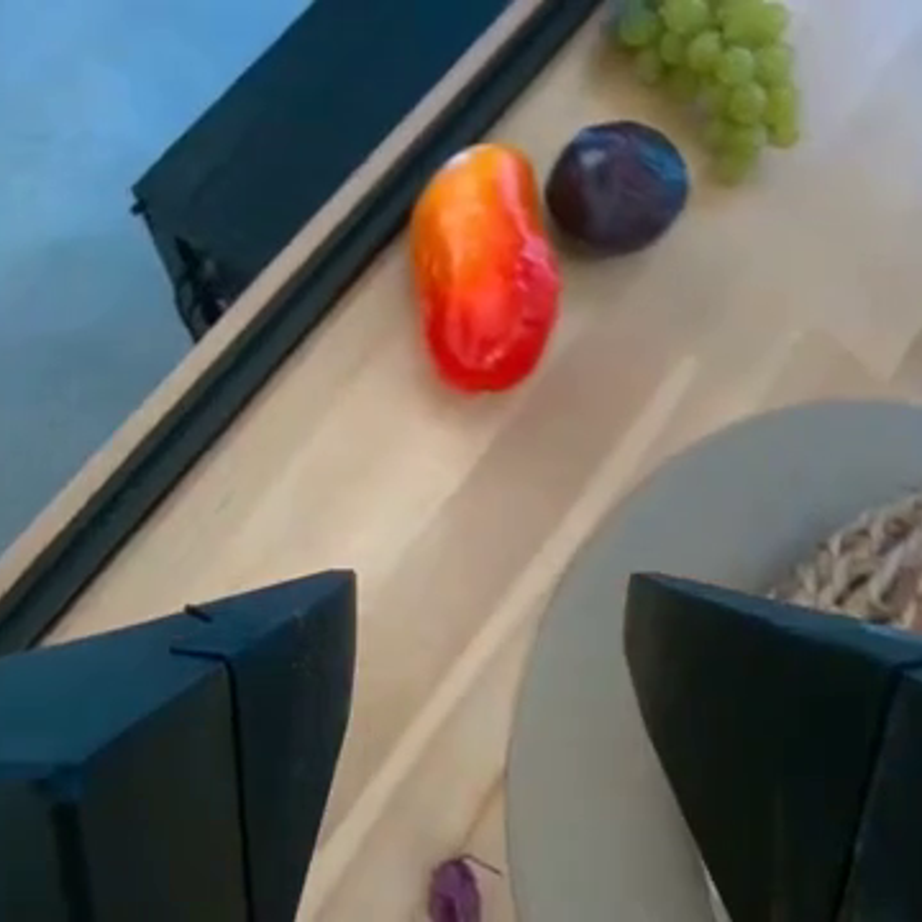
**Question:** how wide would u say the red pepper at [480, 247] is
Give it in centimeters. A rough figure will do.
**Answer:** 6 centimeters

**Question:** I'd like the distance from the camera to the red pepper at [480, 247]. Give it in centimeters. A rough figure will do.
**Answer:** 36 centimeters

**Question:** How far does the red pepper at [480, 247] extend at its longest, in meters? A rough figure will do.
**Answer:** 0.11 meters

